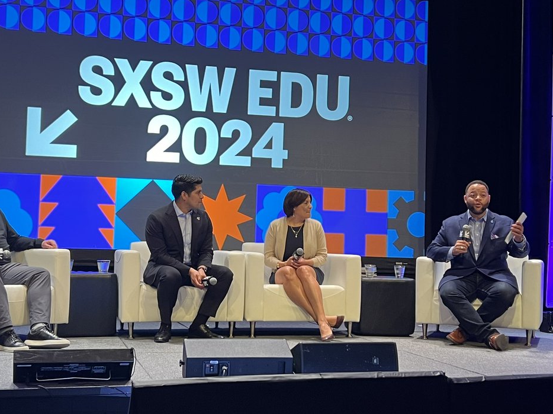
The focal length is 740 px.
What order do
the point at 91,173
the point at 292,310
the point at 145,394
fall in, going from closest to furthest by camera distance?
the point at 145,394 → the point at 292,310 → the point at 91,173

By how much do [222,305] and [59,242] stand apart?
1675mm

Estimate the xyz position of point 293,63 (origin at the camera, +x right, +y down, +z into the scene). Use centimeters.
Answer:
(15, -121, 623)

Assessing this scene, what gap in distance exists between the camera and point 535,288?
4739 millimetres

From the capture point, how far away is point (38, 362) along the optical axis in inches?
81.3

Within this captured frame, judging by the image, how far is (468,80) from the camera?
6741 millimetres

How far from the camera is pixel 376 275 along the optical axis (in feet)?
19.1

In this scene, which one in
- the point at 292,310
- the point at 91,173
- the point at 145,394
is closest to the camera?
the point at 145,394

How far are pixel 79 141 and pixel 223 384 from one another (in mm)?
4582

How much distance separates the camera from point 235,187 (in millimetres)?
6046

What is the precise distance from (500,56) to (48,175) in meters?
4.16

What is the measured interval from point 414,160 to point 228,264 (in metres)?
2.47

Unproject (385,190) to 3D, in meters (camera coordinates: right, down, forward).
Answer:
(0.95, -0.14, 6.45)

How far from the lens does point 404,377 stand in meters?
1.54

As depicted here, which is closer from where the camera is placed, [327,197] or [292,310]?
[292,310]

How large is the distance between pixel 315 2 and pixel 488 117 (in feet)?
6.27

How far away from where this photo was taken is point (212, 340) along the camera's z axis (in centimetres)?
237

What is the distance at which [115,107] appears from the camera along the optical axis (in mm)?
5786

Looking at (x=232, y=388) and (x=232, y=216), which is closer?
(x=232, y=388)

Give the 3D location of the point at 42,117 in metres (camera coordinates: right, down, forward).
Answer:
(-1.80, -0.69, 5.62)

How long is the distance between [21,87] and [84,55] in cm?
55

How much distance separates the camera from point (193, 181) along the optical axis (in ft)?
15.2
